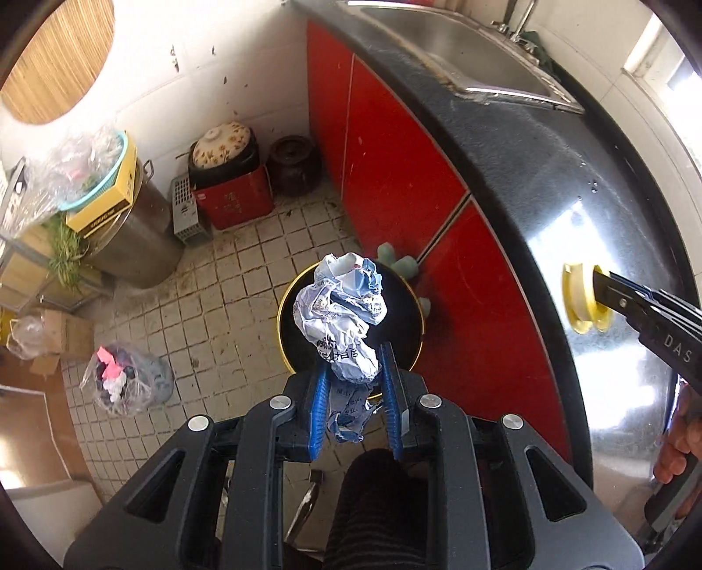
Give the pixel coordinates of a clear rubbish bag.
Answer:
(123, 382)

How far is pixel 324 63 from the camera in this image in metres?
0.545

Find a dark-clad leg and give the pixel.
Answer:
[373,504]

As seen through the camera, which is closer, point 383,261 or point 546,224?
point 546,224

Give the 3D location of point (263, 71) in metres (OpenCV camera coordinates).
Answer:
(-0.304, -0.739, 0.668)

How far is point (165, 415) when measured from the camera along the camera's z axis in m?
0.776

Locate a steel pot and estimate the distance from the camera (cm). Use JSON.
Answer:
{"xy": [132, 246], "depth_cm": 68.8}

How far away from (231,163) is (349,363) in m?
0.871

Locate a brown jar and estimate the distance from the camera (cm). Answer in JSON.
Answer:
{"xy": [294, 162], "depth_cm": 90.1}

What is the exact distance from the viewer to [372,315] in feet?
0.394

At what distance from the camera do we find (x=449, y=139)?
0.235 metres

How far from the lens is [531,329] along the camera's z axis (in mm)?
242

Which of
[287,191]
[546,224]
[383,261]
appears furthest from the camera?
[287,191]

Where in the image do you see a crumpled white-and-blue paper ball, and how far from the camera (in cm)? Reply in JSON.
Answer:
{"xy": [340, 316], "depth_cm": 11.4}

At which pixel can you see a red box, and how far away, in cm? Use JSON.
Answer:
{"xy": [233, 197], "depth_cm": 86.8}

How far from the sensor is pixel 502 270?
26.7 cm

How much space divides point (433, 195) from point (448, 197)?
40mm

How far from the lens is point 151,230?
2.445 feet

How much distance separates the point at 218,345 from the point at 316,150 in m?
0.836

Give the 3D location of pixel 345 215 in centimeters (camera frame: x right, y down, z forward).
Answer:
(-2.8, -29.0, 107.5)

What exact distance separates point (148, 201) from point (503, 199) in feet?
3.273

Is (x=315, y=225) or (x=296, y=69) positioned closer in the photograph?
(x=296, y=69)

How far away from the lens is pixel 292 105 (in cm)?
86.0
